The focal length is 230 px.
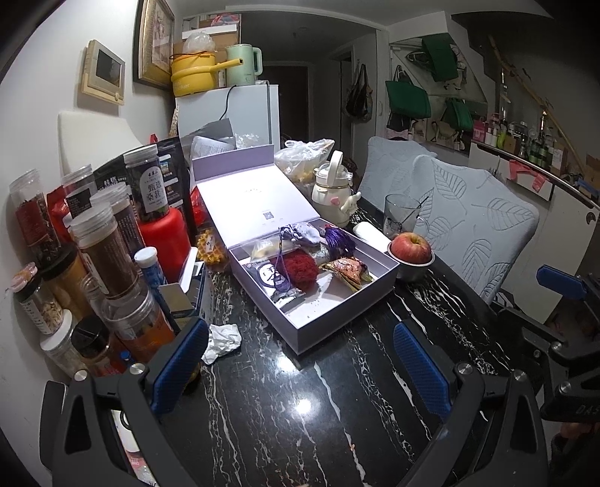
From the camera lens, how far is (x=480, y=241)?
46.6cm

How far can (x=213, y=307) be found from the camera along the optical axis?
1.206ft

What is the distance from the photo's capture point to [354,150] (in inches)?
96.21

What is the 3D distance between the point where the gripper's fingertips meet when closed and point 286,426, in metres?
0.186

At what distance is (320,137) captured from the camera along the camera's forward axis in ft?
11.262

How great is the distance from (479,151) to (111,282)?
2.047 metres

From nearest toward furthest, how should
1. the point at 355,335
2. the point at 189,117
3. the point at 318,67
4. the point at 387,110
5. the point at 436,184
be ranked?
the point at 355,335 < the point at 436,184 < the point at 189,117 < the point at 387,110 < the point at 318,67

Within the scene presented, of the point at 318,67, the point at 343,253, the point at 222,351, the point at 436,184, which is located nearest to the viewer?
the point at 222,351

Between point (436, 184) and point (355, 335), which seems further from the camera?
point (436, 184)

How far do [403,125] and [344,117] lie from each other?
4.143 ft

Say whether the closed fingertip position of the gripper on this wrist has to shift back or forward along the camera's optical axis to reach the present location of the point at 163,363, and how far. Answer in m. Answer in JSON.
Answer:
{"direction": "back", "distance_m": 0.060}

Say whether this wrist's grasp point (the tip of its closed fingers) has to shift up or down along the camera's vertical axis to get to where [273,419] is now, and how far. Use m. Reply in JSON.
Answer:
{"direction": "down", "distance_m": 0.162}

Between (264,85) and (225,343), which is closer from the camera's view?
(225,343)

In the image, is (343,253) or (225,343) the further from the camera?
(343,253)

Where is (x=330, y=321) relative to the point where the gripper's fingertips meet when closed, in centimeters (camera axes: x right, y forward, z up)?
(4.4, 17.7, -6.0)

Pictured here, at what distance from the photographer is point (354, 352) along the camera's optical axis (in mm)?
299

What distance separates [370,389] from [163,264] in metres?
0.357

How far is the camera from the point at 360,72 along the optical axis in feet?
5.898

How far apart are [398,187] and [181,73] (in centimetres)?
111.6

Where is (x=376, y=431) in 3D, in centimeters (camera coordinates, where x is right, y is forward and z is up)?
(9.1, 19.8, -20.9)

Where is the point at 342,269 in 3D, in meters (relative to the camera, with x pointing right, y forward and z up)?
(0.072, 0.376, -0.026)

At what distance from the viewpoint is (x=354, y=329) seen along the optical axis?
1.092ft

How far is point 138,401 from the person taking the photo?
0.048 m

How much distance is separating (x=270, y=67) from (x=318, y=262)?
12.904 ft

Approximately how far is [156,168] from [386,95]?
6.892 feet

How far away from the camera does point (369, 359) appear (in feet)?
0.941

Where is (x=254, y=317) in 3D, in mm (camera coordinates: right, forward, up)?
(-71, 357, -104)
